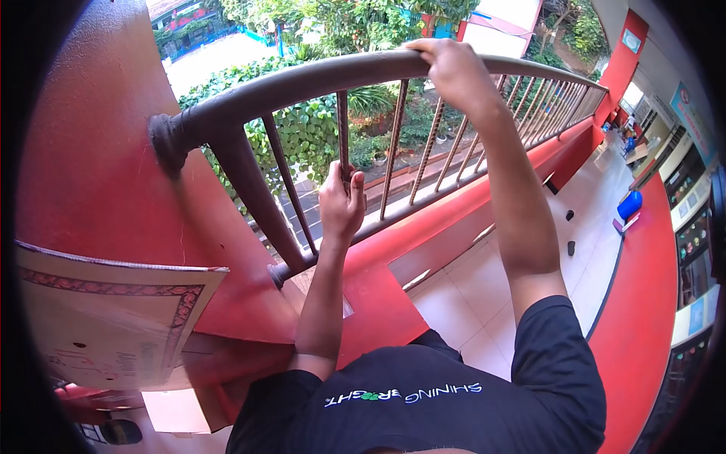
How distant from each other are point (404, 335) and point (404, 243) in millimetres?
269

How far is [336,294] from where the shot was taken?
39.0cm

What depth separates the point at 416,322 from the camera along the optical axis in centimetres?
57.9

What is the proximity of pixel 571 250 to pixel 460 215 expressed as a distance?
2370mm

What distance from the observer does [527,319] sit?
0.217 metres

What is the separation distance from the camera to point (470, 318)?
165.4cm

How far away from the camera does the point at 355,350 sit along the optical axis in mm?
522

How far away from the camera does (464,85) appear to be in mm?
192

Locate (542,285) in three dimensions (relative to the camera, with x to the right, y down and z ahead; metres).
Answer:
(0.210, 0.074, 0.222)

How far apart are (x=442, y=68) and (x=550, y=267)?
27.3 centimetres

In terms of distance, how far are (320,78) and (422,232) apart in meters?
0.579

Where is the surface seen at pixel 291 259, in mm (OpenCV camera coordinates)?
(-176, 74, 486)

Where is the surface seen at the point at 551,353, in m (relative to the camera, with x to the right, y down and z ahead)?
(0.189, 0.134, 0.161)

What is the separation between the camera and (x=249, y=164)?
0.251 metres

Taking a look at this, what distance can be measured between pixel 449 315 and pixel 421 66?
1.791 m

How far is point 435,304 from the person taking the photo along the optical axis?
1.745 m

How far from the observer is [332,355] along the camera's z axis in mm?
384
